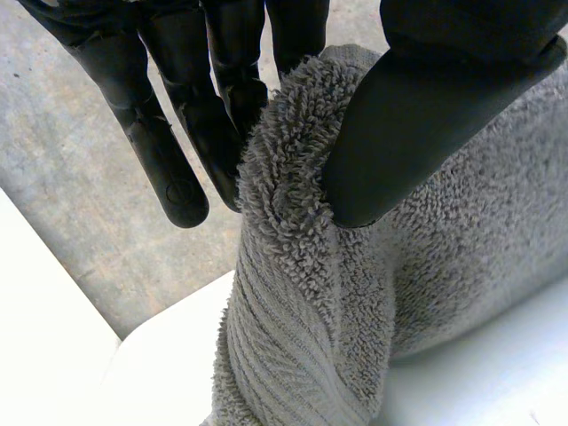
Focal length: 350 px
### From this vantage point, how far off is the spot at pixel (67, 94)?
Options: 282 mm | 574 mm
574 mm

### How far is the spot at pixel (70, 306) from where the picture was taken?
Options: 1050 mm | 3610 mm | 1947 mm | 566 mm
566 mm

### Where along the depth axis is the spot at pixel (36, 28), counting from the camera?
Options: 1022 mm | 549 mm | 1901 mm | 295 mm
549 mm

### Tell me the distance from the viewpoint to the spot at pixel (194, 389).
Options: 640 mm | 385 mm
385 mm

### What's the depth of the spot at pixel (7, 266) in this frame?
Options: 481 mm | 980 mm | 116 mm | 236 mm
481 mm

### Tell me how far into the scene the spot at pixel (152, 194) sits, measured from the camera.
Options: 1234 mm | 2414 mm | 631 mm | 4722 mm
631 mm

### Judging from the image, how far is the spot at pixel (36, 28) from the spot at pixel (152, 194)?
Options: 312 mm | 472 mm | 206 mm | 715 mm
312 mm

### How long would a straight line from the spot at pixel (7, 266) to the spot at pixel (67, 94) be?
Options: 289 mm | 574 mm | 407 mm
289 mm

